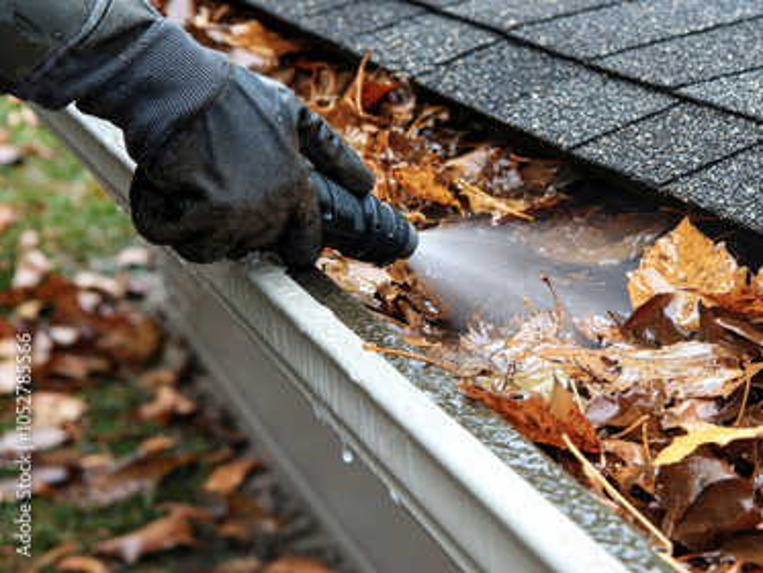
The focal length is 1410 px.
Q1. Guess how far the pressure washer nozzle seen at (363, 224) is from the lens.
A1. 714 millimetres

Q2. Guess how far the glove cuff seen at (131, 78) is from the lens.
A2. 634 millimetres

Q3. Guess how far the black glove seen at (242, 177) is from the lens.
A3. 664 millimetres

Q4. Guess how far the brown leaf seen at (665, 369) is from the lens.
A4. 608 millimetres

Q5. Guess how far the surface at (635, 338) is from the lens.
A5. 641 millimetres

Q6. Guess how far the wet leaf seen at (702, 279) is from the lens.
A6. 653 millimetres

